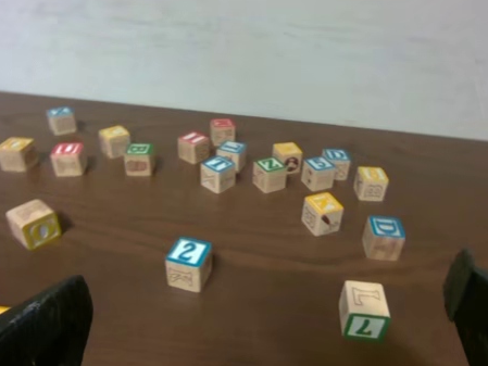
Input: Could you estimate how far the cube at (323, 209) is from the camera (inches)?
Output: 13.9 in
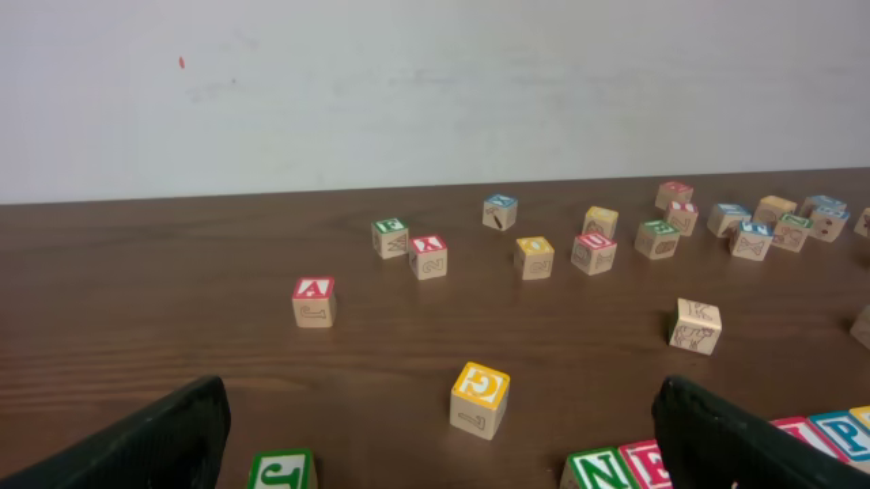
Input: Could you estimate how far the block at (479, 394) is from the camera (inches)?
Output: 10.7 in
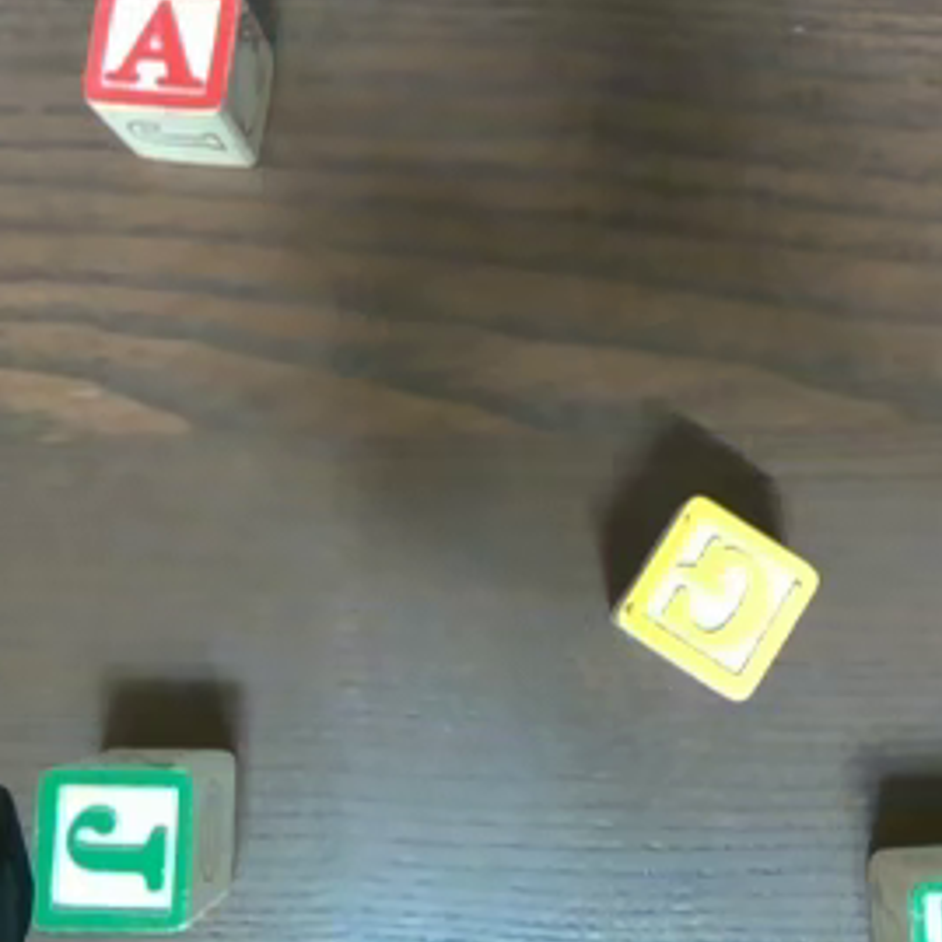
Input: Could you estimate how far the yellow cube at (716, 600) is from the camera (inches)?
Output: 8.8 in
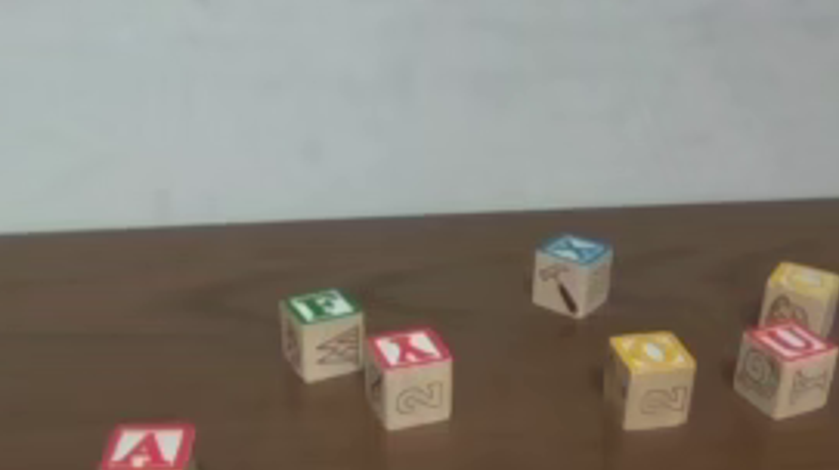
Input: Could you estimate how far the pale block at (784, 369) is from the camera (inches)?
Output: 16.8 in
